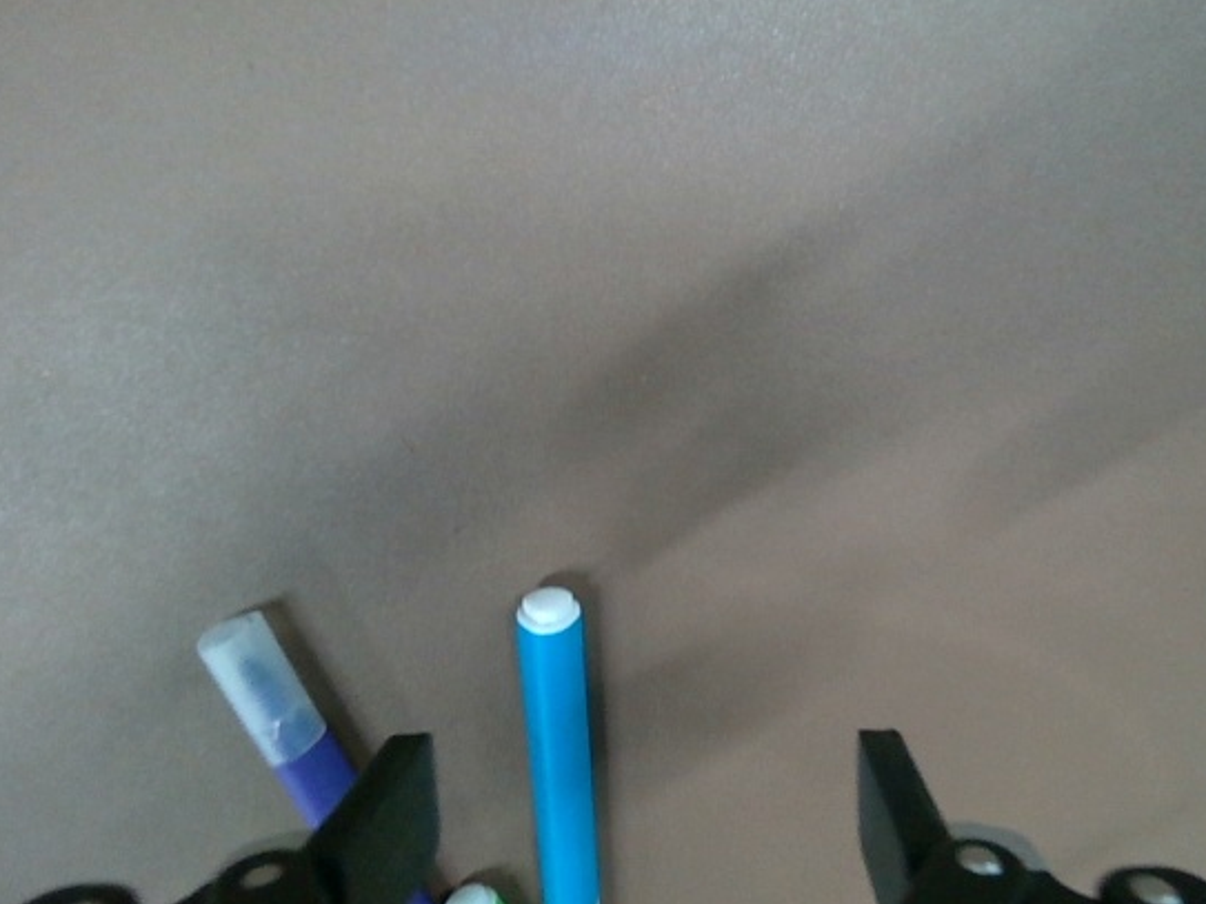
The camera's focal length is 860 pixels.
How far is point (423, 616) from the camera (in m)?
0.22
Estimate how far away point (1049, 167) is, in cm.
19.0
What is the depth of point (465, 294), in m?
0.19
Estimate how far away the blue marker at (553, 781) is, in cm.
22.2
